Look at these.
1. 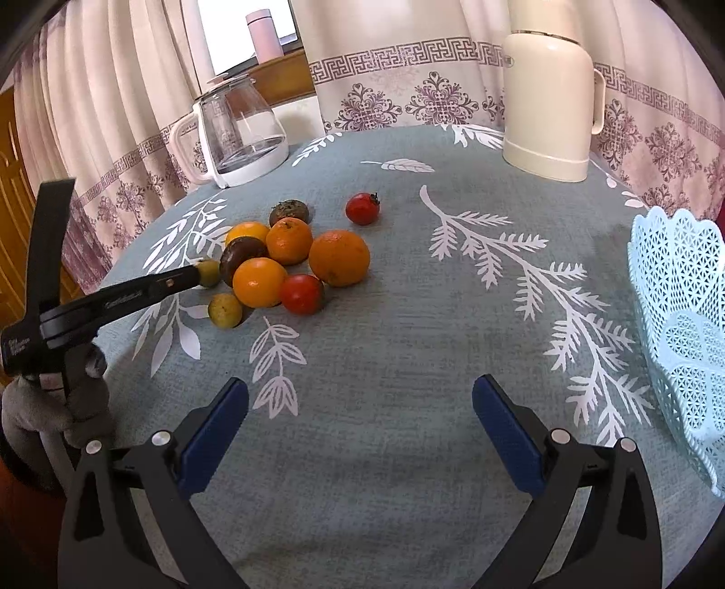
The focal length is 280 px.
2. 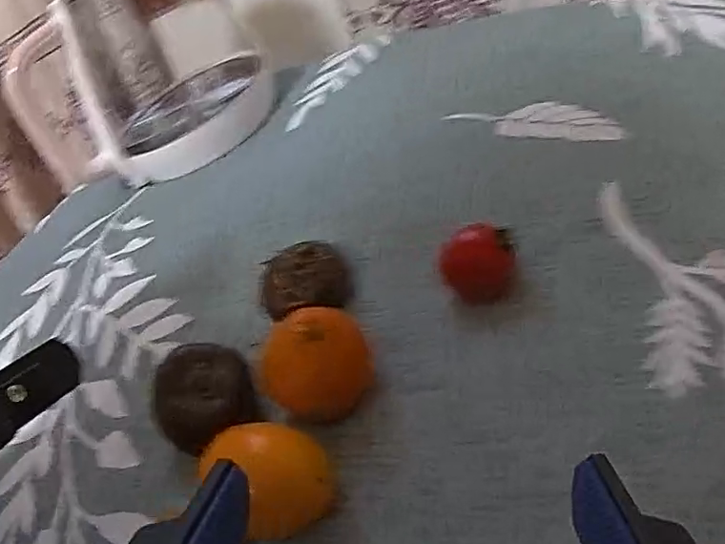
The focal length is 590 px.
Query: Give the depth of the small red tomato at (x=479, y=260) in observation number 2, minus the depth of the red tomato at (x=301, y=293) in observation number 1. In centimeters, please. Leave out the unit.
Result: 3.9
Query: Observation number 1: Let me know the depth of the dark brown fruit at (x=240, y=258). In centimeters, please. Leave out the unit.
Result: 19.6
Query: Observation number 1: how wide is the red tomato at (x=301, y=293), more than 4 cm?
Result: No
